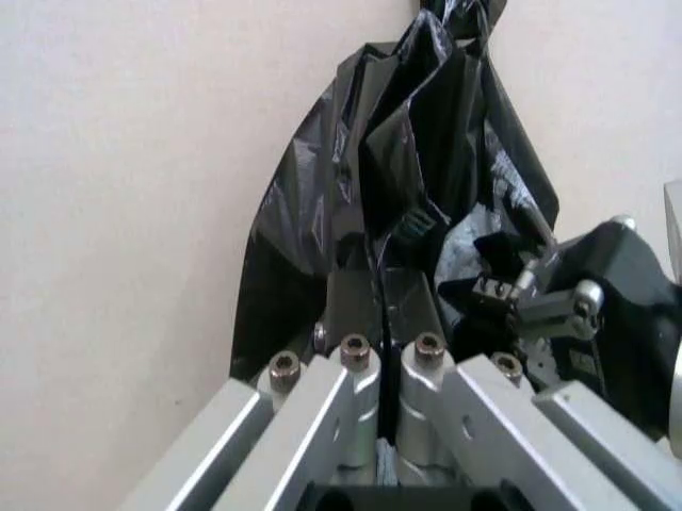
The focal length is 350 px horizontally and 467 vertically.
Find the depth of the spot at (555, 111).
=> 345 mm.
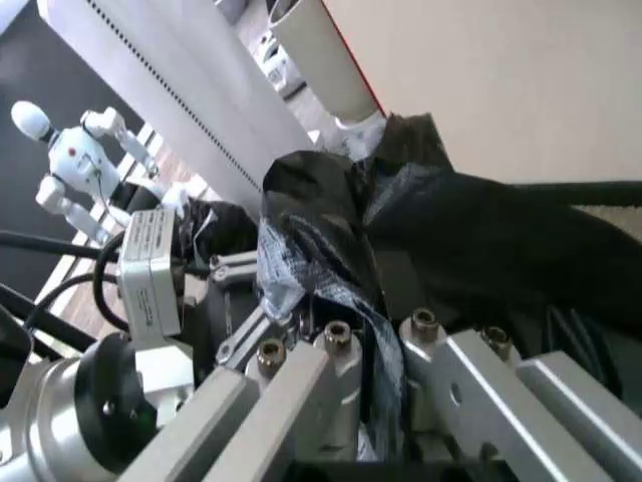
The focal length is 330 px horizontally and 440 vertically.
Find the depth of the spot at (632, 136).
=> 525 mm.
